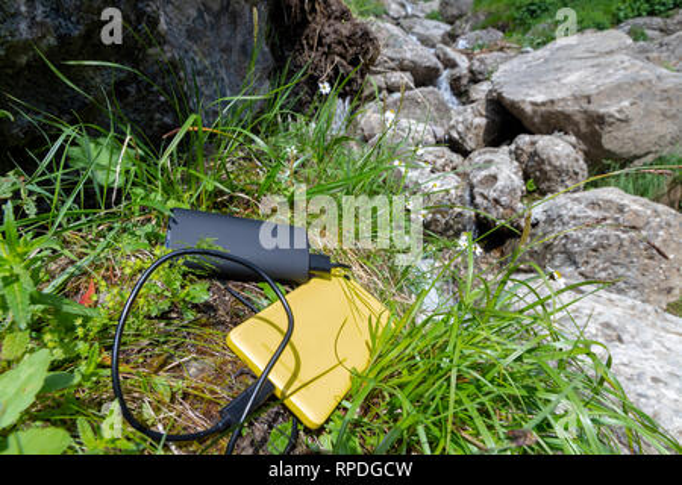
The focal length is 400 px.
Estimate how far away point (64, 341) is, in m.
0.29
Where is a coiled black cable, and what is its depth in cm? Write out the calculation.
Location: (253, 391)
Edge pixels: (199, 249), (205, 437)
Size in pixels = √((205 − 199)² + (437 − 249)²) = 188 px
True size ≈ 14.0 cm
Depth = focal length × true size / size in pixels = 400 × 14.0 / 188 = 29.8 cm
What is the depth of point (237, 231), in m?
0.41
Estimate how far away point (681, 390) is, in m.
0.46
